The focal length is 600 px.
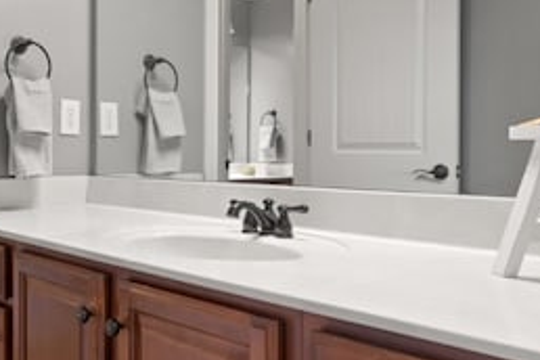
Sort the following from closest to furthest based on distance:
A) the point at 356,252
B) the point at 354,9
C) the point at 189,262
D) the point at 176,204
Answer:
1. the point at 189,262
2. the point at 356,252
3. the point at 354,9
4. the point at 176,204

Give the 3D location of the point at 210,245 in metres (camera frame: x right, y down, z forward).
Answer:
(-0.15, 0.16, 1.41)

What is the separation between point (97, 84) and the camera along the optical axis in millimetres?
2016

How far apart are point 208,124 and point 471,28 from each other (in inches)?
31.4

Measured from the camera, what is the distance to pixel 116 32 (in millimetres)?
1991

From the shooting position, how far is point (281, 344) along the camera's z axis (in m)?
0.84

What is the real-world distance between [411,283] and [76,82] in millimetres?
1469

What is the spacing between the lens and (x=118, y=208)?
192 cm

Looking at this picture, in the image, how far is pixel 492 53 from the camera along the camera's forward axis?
1254 millimetres

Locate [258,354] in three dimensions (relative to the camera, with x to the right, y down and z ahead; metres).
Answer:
(-0.02, 0.24, 0.85)

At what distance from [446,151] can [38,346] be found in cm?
97

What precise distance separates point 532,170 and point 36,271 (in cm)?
96

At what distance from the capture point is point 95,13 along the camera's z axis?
2.01 metres

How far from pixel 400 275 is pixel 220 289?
0.29m

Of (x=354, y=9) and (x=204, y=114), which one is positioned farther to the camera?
(x=204, y=114)

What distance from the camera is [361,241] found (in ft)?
4.41

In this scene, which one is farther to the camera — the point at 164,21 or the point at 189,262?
the point at 164,21

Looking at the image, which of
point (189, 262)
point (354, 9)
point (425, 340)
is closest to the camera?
point (425, 340)

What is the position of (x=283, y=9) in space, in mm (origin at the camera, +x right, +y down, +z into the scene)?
(26, -457, 1604)

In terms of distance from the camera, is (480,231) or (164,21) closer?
(480,231)

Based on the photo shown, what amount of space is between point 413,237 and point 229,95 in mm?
691

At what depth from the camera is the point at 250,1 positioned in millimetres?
1677

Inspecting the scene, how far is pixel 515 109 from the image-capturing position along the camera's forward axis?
123cm
